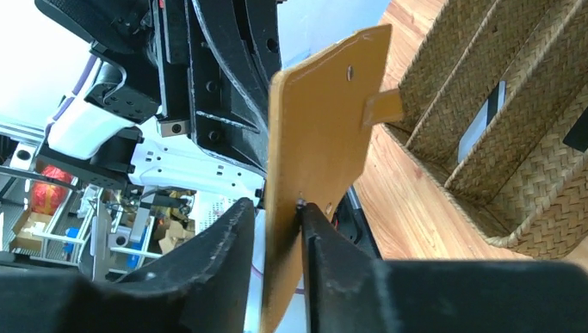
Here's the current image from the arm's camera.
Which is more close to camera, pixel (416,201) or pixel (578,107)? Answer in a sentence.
Between pixel (416,201) and pixel (578,107), the lens is nearest to pixel (578,107).
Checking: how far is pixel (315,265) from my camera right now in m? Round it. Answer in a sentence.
From the lens, pixel (315,265) is about 0.09 m away.
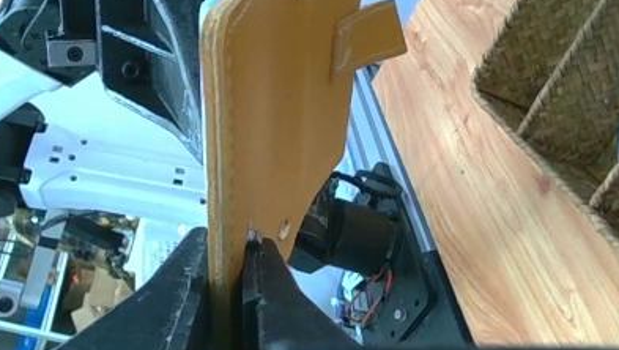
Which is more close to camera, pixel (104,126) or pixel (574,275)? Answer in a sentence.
Between pixel (104,126) and pixel (574,275), the lens is nearest to pixel (574,275).
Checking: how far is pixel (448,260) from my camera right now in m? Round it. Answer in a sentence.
From the lens, pixel (448,260) is about 0.57 m away.
